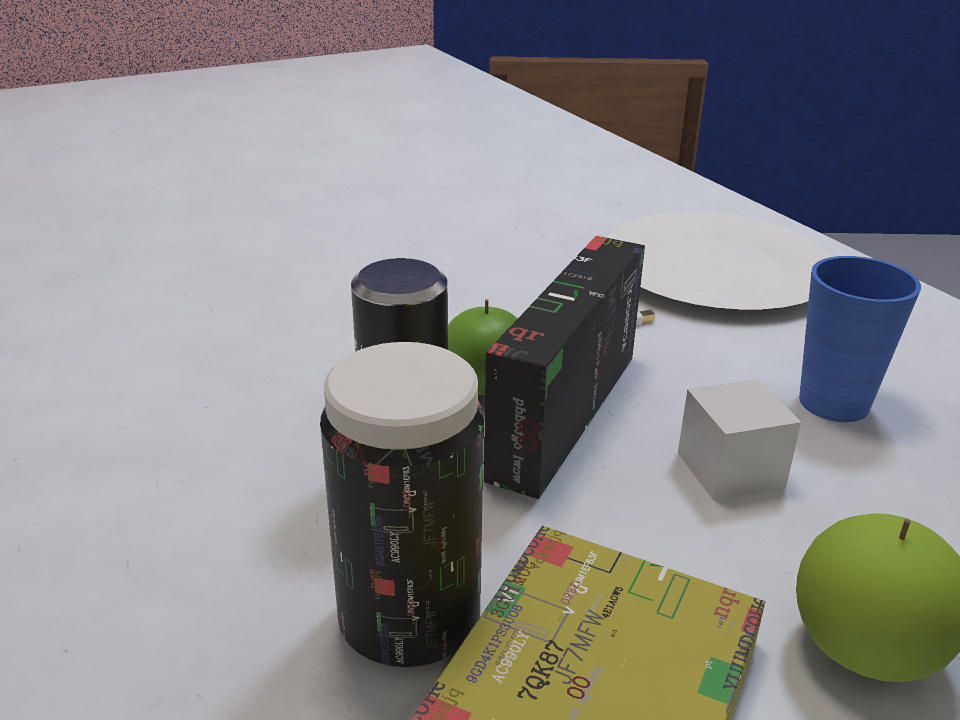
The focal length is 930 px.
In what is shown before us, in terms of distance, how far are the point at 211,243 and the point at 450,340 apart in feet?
1.130

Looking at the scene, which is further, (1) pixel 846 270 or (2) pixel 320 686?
(1) pixel 846 270

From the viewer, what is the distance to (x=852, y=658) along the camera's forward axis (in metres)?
0.424

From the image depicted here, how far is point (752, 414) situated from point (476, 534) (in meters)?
0.209

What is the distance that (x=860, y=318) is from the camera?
0.583m

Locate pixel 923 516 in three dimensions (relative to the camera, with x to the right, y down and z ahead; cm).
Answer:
(26.1, 9.2, 55.0)

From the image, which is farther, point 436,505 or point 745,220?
point 745,220

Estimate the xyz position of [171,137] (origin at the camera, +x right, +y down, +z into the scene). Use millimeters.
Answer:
(-374, -270, 1132)

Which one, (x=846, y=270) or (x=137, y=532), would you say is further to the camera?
(x=846, y=270)

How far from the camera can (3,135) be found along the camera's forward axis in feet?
3.708

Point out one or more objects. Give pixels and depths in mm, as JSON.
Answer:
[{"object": "plate", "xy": [723, 259], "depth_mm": 844}, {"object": "cup", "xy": [852, 333], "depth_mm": 591}]

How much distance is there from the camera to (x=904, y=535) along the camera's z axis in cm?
42.4

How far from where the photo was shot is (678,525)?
1.773 ft

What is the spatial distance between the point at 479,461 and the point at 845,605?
17.7cm

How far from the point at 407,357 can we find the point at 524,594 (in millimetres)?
131

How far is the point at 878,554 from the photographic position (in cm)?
42.0

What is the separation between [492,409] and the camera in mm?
541

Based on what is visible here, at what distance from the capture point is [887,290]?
62.4 centimetres
